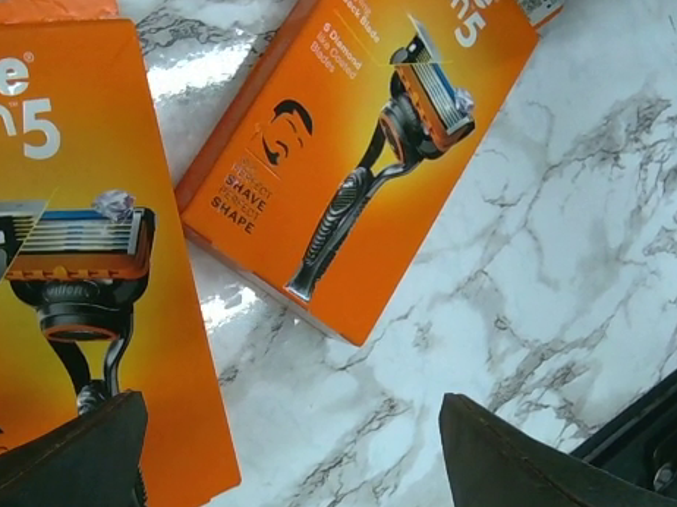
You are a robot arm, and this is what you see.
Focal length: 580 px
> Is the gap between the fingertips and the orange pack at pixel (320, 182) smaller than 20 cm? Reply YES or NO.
YES.
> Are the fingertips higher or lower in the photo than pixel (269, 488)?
Higher.
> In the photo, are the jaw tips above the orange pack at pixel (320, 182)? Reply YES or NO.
NO.
